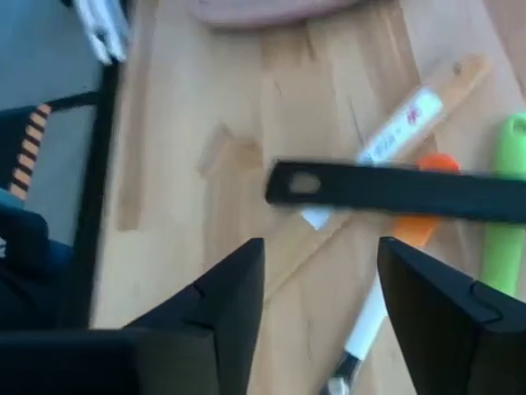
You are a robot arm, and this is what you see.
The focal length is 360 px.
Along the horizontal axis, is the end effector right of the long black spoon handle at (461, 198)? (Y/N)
N

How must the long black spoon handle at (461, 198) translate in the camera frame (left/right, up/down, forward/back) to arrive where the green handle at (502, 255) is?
right: 20 mm, down: 24 mm and forward: 6 mm

